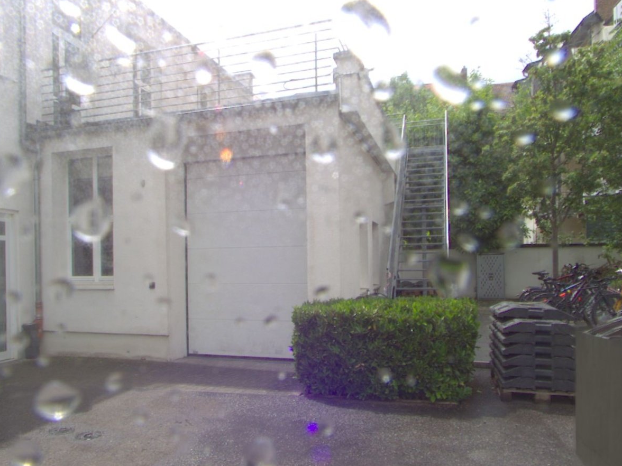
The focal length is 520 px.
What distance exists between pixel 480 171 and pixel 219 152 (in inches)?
447

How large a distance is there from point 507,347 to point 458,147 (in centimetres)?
1353

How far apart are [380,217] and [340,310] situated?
7.06 meters

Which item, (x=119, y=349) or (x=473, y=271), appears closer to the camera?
(x=119, y=349)

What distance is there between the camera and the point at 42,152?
9189 millimetres

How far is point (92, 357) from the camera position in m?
8.70

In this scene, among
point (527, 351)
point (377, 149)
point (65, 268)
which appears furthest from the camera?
point (377, 149)

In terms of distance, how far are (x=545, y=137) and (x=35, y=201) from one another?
1198cm

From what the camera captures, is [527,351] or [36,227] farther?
[36,227]

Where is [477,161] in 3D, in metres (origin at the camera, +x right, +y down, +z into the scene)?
(5.53, -2.27, 18.19)

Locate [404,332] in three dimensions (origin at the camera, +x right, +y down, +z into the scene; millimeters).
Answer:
(987, 1027, 5618)

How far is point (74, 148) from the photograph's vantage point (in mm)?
9145

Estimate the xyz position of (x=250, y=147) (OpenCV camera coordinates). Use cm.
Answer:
(-104, -141, 892)

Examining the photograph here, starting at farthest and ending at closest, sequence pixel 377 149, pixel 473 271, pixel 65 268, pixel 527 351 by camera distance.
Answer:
1. pixel 473 271
2. pixel 377 149
3. pixel 65 268
4. pixel 527 351

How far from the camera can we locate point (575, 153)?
1381 centimetres

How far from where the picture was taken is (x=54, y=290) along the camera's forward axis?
9119 mm

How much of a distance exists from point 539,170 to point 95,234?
10135 mm

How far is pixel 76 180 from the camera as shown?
9850 mm

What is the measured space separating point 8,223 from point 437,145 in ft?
46.4

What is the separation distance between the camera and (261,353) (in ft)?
28.9

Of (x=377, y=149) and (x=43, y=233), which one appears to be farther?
(x=377, y=149)

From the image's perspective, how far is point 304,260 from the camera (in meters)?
8.71

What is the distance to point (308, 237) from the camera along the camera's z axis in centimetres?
874
